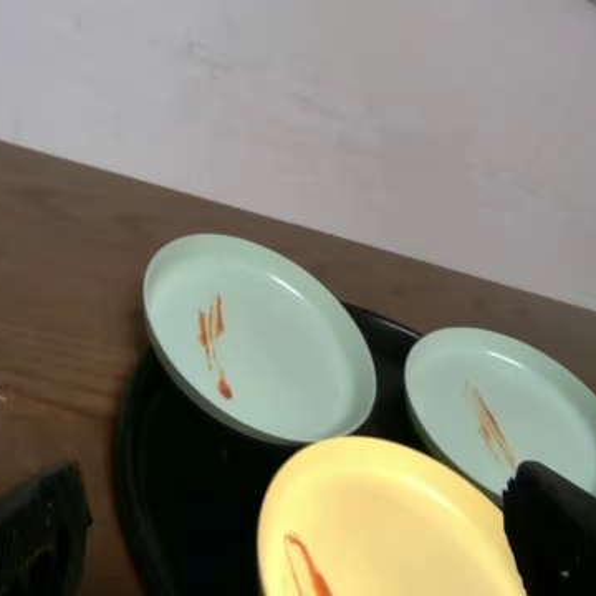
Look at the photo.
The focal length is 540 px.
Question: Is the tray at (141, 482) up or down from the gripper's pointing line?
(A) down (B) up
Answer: (A) down

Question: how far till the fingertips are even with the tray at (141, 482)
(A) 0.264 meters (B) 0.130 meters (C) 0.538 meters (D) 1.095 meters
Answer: (B) 0.130 meters

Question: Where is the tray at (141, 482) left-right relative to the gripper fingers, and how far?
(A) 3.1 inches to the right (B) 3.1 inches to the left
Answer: (B) 3.1 inches to the left

